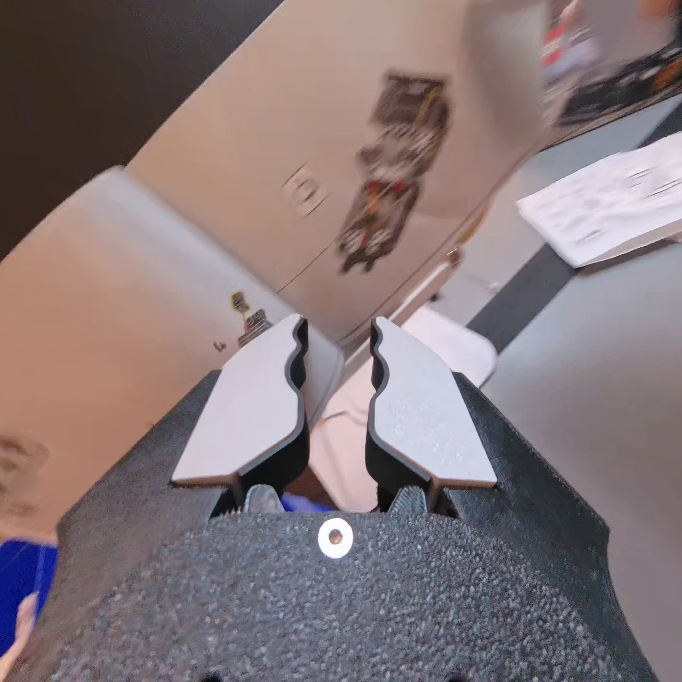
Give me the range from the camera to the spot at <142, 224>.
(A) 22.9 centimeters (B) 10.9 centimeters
B
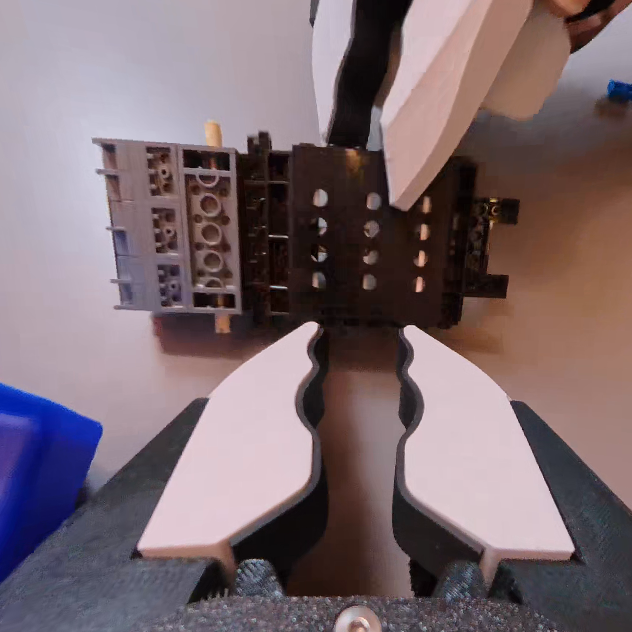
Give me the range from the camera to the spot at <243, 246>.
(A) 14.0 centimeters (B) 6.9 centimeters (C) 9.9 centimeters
A
